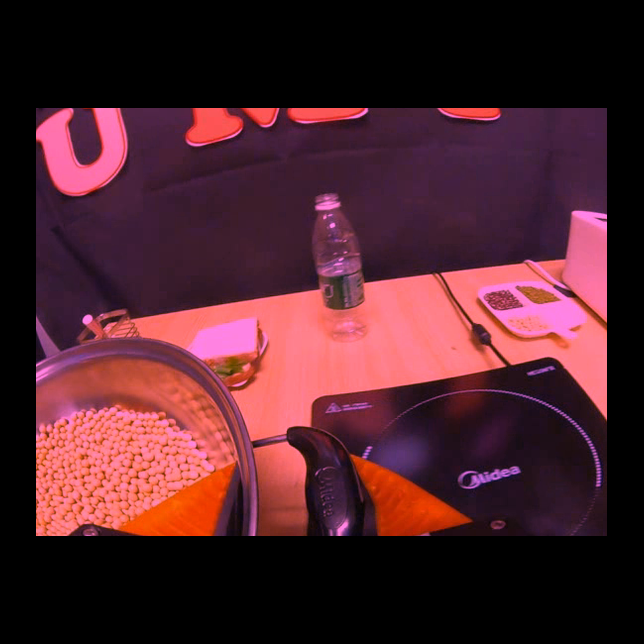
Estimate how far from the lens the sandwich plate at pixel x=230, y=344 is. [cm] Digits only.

43.7

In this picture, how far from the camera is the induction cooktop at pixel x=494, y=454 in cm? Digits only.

20.4

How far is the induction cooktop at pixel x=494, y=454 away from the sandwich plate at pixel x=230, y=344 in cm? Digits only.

36.4

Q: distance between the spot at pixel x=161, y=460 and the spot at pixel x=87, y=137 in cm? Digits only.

79.4

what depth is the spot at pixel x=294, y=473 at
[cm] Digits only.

26.6

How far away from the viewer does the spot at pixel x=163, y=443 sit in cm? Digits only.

17.8

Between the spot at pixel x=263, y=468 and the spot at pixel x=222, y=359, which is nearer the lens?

spot at pixel x=263, y=468

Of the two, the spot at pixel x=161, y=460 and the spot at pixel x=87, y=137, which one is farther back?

spot at pixel x=87, y=137

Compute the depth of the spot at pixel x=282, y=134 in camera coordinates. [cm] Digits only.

53.4

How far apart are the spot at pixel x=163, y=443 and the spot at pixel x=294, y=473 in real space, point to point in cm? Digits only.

13.7

